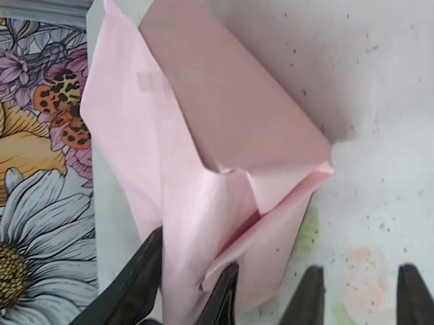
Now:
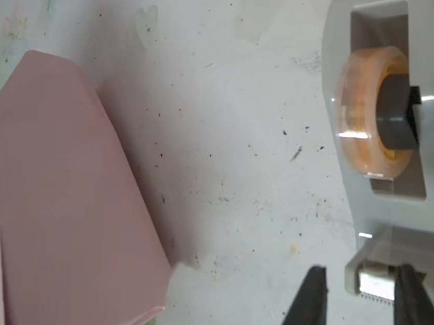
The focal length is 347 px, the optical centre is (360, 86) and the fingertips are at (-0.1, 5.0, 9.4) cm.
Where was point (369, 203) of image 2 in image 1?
out of view
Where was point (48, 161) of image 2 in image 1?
[198, 56]
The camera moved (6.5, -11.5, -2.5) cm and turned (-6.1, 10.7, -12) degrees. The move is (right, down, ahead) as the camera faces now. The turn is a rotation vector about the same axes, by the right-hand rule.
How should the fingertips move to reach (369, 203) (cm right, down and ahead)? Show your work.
Match in image 1: out of view, so can't triangulate
Depth by eye ~ 14.0 cm
Right of the camera ~ 0.4 cm
Down from the camera ~ 4.4 cm
Offset = (right, down, depth) - fingertips = (0.4, 4.4, 14.0) - (-0.1, 5.0, 9.4) = (0.5, -0.6, 4.6) cm
Is that point where the fingertips would close? no
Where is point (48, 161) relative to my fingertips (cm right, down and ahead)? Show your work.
Match in image 1: (198, 56)
Lens distortion: small
Without the rotation = (198, 56) rotated by (6.1, -10.7, 12) degrees = (122, -33)
Parallax in y = -33 - 161 = -194 px
Pixels from centre = -33 - 86 = -119 px
Depth = (focal length * move down - pixels from centre * move ahead) / parallax = (347 * (-11.5) - (-119) * (-2.5)) / (-194) = (-3990.5 - 297.5) / (-194) = -4288 / (-194) = 22.1 cm
Right of the camera ~ -19.9 cm
Down from the camera ~ 4.4 cm
Offset = (right, down, depth) - fingertips = (-19.9, 4.4, 22.1) - (-0.1, 5.0, 9.4) = (-19.8, -0.6, 12.7) cm
Is that point where the fingertips would close? no
